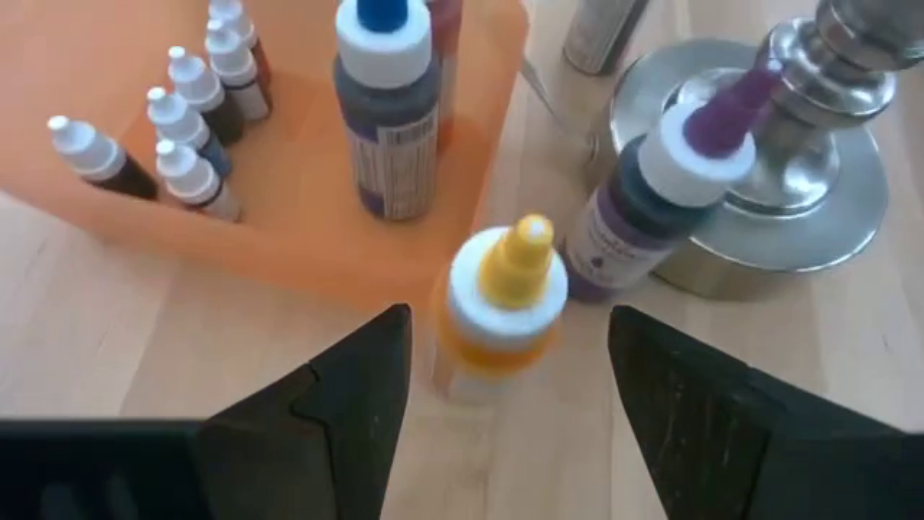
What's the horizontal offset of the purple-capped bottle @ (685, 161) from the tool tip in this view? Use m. 0.05 m to the right.
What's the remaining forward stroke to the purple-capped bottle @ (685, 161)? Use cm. 3 cm.
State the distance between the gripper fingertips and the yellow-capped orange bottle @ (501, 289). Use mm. 18 mm.
